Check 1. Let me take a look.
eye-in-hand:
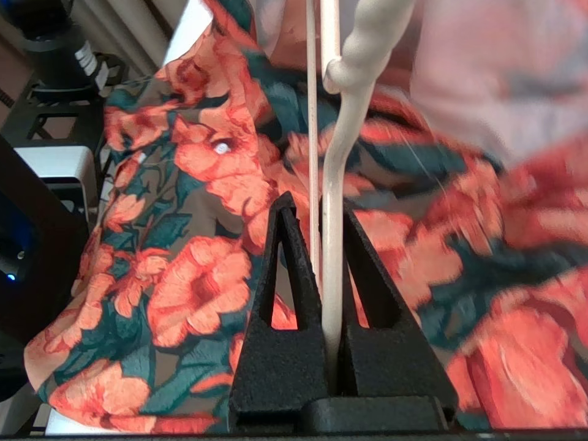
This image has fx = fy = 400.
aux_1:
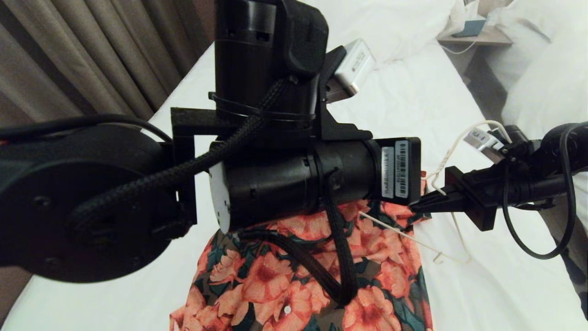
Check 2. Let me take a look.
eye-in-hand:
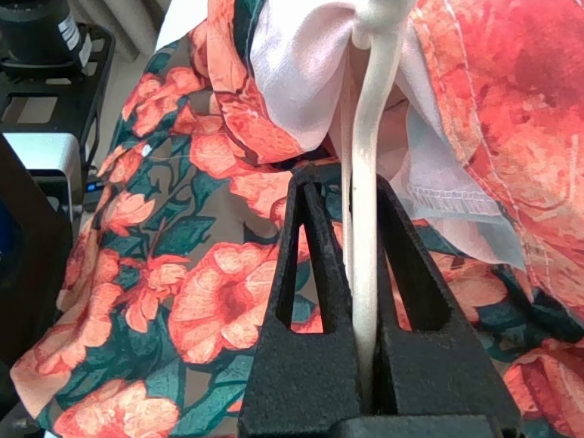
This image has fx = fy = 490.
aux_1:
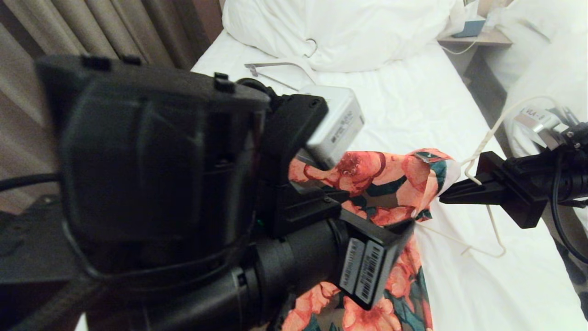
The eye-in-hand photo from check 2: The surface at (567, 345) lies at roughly 26.2 centimetres from the camera.
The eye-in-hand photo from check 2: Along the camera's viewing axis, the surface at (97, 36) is 69.1 centimetres out.
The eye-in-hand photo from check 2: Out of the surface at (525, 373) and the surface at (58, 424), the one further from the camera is the surface at (58, 424).
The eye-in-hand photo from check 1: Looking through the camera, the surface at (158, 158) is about 41.1 centimetres away.
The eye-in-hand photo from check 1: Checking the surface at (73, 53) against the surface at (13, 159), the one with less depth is the surface at (13, 159).
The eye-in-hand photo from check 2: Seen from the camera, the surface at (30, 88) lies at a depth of 61.3 centimetres.
